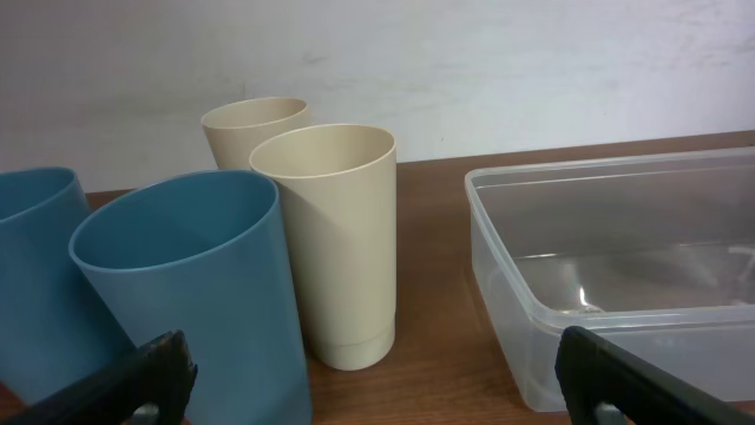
With the blue cup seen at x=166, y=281 as the reference, the container seen at x=615, y=237 lies to the right in the picture.
Pushing the container seen at x=615, y=237 to the blue cup moves it, in depth from the camera, closer
